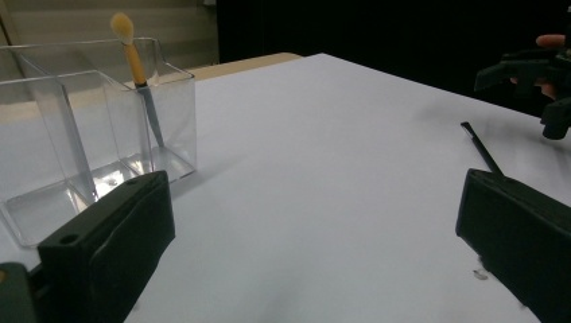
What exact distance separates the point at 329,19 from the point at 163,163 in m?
1.304

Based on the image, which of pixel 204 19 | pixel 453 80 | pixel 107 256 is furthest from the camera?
pixel 204 19

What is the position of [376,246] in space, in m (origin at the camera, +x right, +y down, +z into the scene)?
(0.067, 0.063, 0.215)

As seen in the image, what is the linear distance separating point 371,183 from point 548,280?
217 mm

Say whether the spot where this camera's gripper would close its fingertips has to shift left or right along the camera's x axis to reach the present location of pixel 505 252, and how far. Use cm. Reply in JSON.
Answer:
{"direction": "right", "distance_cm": 4.7}

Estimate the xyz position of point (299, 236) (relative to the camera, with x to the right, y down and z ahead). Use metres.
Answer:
(0.010, 0.055, 0.215)

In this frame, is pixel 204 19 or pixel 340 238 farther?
pixel 204 19

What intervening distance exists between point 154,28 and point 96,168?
5.165ft

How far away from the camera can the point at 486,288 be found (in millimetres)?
197

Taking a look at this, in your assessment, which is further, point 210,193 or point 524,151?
point 524,151

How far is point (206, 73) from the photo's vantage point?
0.538 meters

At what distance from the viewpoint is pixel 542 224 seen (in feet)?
0.214

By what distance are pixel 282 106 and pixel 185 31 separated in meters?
1.517

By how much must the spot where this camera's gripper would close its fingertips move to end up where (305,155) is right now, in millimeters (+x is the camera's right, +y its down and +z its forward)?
(10, -14, 193)

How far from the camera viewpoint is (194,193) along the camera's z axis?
0.238 m

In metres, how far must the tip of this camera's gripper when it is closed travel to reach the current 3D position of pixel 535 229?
0.067

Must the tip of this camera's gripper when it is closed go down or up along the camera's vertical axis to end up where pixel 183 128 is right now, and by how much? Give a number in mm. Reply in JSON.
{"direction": "up", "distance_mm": 33}

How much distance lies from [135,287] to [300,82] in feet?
1.502

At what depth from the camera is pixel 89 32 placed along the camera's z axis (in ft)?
4.122

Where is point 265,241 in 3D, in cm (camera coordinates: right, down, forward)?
(-1.4, 5.6, 20.6)

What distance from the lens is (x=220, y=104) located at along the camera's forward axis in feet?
1.255

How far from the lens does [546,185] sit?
0.318 meters

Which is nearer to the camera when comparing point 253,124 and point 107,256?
point 107,256

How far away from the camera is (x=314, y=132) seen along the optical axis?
353mm

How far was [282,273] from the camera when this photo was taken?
0.187m

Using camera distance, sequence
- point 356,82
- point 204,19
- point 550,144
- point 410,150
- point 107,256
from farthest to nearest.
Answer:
point 204,19
point 356,82
point 550,144
point 410,150
point 107,256

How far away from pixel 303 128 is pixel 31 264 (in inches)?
10.76
